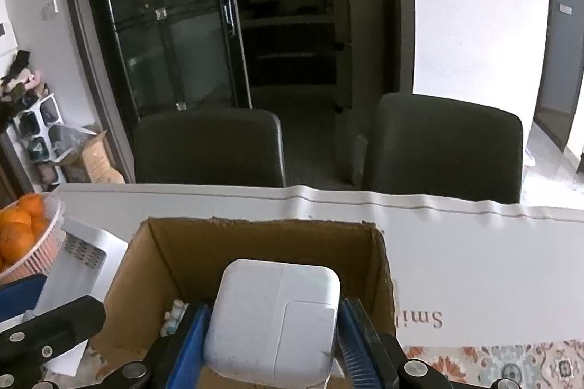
[request] With sorted(objs, key=lambda o: o.x), would the cardboard box at x=140, y=282 appear before or after a detection at the image's centre column? Answer in JSON.
[reply] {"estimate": "before"}
[request] If the cardboard box at x=140, y=282 were dragged vertically to the bottom of the photo, would the bottom-left quarter contain it? Answer in JSON.
[reply] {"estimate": "yes"}
